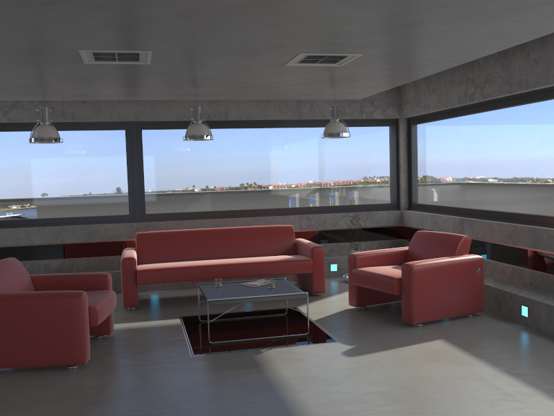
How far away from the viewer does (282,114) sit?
9475 mm

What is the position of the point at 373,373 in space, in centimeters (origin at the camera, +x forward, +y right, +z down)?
(493, 78, 134)

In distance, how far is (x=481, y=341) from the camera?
18.8ft

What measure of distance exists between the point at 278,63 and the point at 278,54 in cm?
46

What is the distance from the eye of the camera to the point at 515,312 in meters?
6.42

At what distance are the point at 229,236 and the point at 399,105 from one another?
11.9ft

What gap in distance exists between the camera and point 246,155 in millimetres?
9531

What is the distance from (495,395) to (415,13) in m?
2.72

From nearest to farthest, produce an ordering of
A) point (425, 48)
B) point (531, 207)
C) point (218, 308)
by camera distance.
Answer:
point (425, 48), point (531, 207), point (218, 308)

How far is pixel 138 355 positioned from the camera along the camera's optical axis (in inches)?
221

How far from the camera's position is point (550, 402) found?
421 cm

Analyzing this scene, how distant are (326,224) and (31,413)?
20.0ft

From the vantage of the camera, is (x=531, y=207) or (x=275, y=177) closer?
(x=531, y=207)

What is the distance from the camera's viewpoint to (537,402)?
4.22 meters

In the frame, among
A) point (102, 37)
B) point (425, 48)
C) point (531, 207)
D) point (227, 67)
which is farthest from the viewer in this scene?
point (531, 207)

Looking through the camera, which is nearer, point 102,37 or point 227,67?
point 102,37

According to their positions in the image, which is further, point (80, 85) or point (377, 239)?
point (377, 239)

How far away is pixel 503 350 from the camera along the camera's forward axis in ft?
17.9

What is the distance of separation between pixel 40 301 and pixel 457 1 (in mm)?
3999

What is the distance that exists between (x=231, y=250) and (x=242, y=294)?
7.76ft

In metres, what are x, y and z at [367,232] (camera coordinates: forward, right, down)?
(9.88, 1.47, 0.40)

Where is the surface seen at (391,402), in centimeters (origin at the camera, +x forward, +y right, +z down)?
(430, 81, 137)

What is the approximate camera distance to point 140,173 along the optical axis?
9.13 m
